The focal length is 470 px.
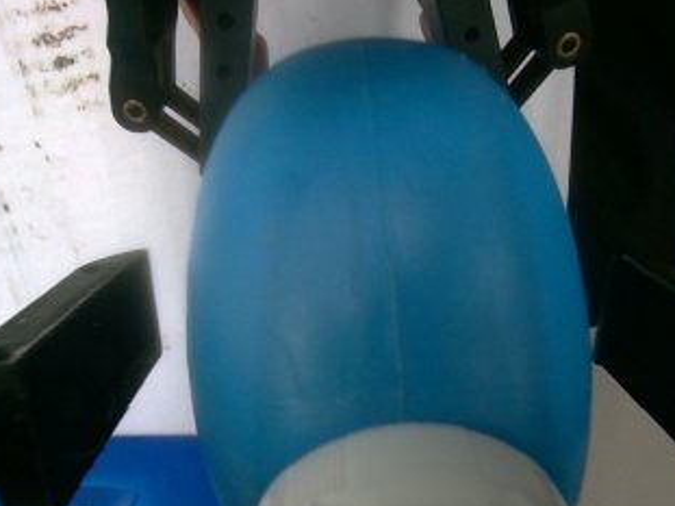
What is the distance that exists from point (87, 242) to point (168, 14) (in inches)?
7.56

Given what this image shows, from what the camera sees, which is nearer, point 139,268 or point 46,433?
point 46,433

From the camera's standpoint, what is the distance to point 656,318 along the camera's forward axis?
7.9 centimetres

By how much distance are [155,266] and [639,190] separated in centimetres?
31.3

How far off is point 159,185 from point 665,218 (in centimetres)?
32.4

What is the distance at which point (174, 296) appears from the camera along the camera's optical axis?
0.264 m

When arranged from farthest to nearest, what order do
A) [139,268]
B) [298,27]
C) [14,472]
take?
1. [298,27]
2. [139,268]
3. [14,472]

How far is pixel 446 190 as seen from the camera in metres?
0.077

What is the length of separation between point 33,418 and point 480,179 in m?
0.074

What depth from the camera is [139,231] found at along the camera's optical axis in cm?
25.2

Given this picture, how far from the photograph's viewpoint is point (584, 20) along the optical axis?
10.6 centimetres

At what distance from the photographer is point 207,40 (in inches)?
3.89

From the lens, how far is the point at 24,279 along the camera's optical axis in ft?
0.870

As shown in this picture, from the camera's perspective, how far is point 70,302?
0.233ft

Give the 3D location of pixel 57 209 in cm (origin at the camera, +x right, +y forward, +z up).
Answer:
(-15.1, 25.0, 2.3)

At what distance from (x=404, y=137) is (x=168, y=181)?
192mm

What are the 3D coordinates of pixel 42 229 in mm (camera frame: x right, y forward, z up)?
(-162, 255, 13)

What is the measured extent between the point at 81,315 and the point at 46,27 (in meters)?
0.215

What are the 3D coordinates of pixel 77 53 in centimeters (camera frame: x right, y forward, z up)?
(-12.6, 22.4, 9.6)

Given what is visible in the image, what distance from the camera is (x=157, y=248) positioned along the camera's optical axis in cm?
25.5

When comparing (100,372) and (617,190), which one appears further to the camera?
(617,190)

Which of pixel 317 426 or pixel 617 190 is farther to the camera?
pixel 617 190

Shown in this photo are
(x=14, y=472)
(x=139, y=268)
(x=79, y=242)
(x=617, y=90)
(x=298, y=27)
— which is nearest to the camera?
(x=14, y=472)
